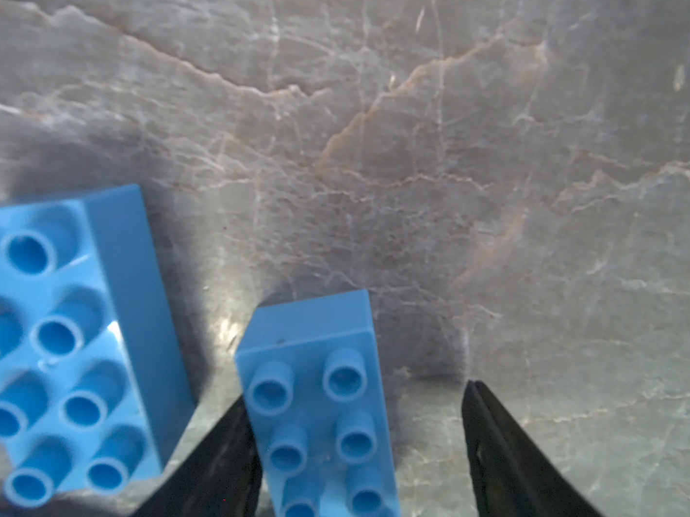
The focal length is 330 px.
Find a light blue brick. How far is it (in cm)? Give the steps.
Position in the image: (308, 348)
Endpoints: (251, 422), (384, 402)
Size in the image = √((384 - 251)² + (422 - 402)²) = 134 px
Physical size ≈ 3.1 cm
Depth = focal length × physical size / size in the image = 330 × 3.1 / 134 = 7.6 cm
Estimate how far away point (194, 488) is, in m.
0.062
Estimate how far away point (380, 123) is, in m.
0.079
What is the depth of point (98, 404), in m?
0.066
